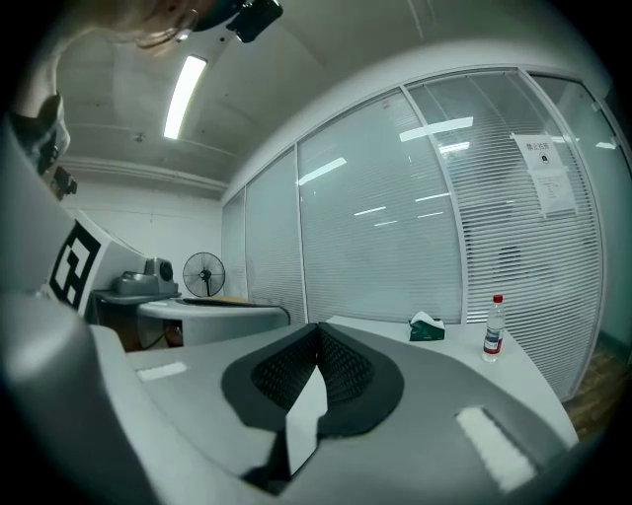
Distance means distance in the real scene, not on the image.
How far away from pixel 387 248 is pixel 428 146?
658 millimetres

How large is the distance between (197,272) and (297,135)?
2.528m

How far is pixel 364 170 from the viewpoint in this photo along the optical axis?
2.916ft

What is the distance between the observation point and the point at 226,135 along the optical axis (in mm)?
2064

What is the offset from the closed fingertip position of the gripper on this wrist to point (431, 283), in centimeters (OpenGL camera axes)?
(59.4, -12.4, -54.9)

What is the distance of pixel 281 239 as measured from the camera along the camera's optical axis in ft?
4.506

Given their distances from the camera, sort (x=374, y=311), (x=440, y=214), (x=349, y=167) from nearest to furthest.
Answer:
(x=440, y=214) → (x=374, y=311) → (x=349, y=167)

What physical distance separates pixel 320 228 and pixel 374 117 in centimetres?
92.9

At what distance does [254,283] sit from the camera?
1687 millimetres

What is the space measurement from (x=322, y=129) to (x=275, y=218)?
3.140 ft

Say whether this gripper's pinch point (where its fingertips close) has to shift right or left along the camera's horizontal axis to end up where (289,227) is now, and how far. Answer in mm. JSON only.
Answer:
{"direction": "left", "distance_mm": 249}

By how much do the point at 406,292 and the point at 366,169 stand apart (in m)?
0.798

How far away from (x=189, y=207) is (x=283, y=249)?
2.376 m

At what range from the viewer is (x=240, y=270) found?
6.346 feet

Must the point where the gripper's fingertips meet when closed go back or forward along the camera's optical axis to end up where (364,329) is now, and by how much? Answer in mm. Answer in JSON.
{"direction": "forward", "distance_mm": 619}

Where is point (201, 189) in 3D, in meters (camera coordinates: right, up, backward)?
(-2.323, 1.198, -2.398)

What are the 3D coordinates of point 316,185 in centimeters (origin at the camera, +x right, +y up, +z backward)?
(-1.5, 51.5, -114.0)

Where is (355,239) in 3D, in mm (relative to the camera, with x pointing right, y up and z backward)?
(241, 68, -930)

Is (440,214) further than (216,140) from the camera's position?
No

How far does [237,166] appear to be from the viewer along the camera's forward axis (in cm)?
224.3

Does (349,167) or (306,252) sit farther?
(306,252)

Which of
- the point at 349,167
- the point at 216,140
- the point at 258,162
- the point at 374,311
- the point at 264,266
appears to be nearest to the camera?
the point at 374,311

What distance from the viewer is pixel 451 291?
1.923ft

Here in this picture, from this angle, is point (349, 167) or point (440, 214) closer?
point (440, 214)

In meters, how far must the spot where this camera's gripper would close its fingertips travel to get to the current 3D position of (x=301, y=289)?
1.140

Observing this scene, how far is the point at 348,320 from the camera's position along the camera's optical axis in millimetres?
898

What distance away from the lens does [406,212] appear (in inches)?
29.20
